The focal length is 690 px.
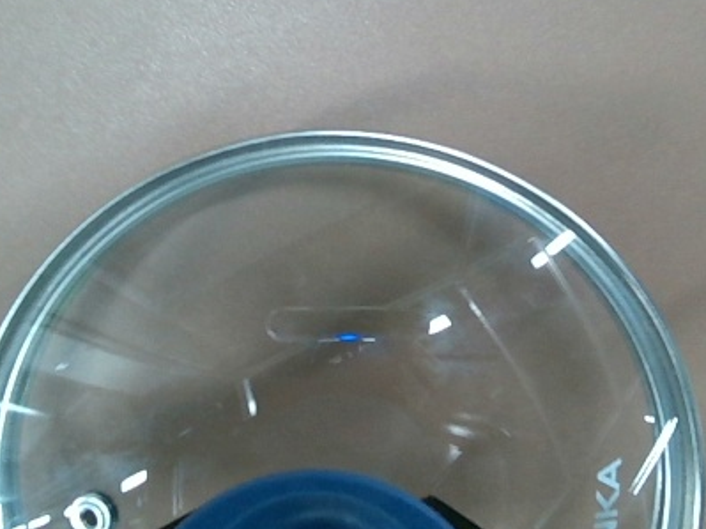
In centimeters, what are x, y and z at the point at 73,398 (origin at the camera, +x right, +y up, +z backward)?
(-7.7, -3.7, -19.2)

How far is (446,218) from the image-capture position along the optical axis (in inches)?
7.64

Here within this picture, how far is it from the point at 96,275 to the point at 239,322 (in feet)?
0.13

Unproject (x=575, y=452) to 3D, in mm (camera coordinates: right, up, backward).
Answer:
(70, -58, -213)

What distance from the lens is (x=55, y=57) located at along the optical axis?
17.8 cm

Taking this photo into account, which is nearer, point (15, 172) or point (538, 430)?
point (15, 172)

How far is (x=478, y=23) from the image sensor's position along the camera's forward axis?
0.19m

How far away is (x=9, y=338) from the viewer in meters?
0.18

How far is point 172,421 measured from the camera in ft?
0.65

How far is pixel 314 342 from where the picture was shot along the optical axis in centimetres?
19.7

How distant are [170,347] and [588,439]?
0.423 ft

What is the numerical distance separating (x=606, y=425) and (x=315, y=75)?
13.7 centimetres

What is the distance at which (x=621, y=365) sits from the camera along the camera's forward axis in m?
0.21

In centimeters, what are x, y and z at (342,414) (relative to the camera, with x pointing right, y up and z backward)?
(-0.3, -4.4, -20.3)

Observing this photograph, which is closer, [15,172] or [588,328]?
[15,172]

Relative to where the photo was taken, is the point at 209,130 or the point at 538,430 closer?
the point at 209,130

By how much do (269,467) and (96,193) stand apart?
0.09 meters

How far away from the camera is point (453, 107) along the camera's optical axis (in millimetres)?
194

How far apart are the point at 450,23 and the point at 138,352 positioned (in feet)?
0.41

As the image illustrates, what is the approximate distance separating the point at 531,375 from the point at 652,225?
0.06 m

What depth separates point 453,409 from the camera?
206mm
